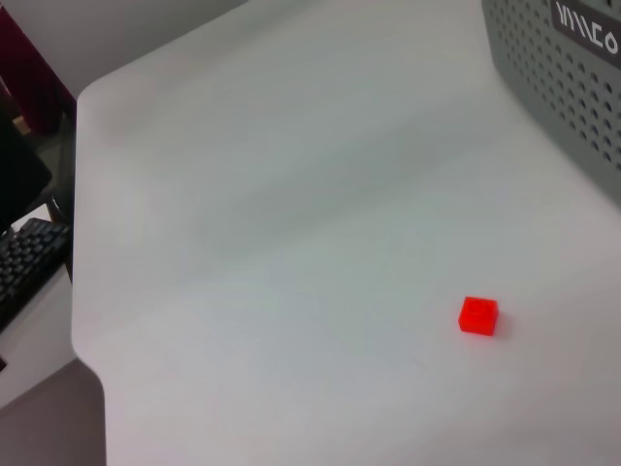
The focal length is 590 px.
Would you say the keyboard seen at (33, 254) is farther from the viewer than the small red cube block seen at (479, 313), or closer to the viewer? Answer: Farther
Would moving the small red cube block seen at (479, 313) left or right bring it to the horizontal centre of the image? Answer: Left
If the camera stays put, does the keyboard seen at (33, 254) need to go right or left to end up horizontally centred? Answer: Right
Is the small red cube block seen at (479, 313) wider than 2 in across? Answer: No
